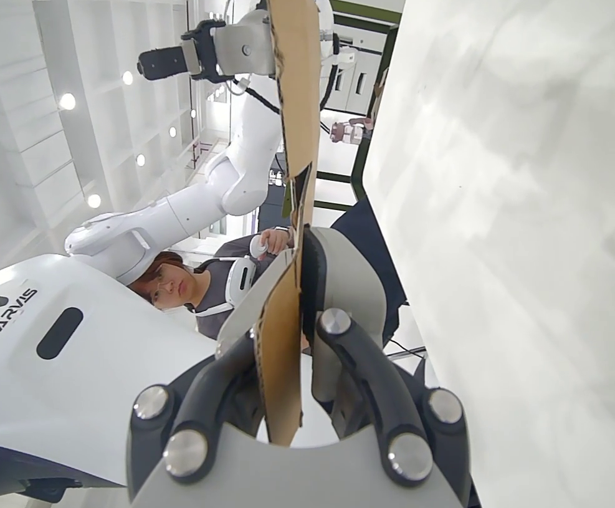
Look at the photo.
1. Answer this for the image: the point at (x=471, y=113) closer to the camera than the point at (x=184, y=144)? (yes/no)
yes
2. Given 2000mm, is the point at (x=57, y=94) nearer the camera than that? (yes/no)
no
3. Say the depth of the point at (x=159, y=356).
405mm
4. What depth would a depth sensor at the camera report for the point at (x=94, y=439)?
325mm
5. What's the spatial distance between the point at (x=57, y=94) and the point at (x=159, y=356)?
5849mm
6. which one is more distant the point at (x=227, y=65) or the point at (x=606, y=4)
the point at (x=227, y=65)
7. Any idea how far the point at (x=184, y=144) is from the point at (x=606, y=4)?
7633mm
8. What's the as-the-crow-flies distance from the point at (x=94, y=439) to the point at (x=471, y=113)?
558mm
